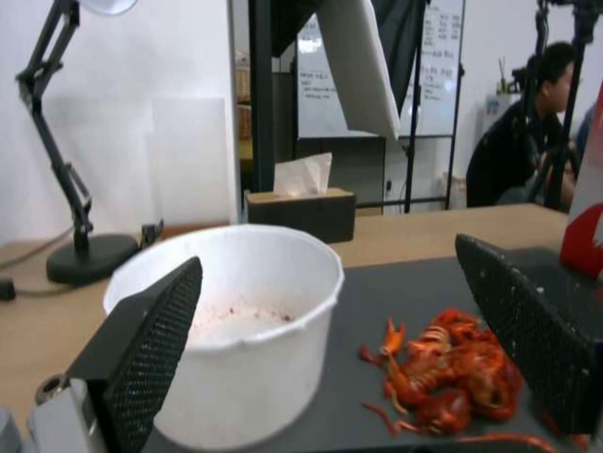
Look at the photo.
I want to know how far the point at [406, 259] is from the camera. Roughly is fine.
59 centimeters
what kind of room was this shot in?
an office or lab
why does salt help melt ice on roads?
Salt dissolves in the thin film of water on the ice and lowers its freezing point.
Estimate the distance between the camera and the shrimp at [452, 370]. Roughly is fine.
31 centimeters
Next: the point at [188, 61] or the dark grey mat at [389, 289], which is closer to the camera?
The dark grey mat at [389, 289]
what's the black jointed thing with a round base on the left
a desk lamp
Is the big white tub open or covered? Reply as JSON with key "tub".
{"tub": "open"}
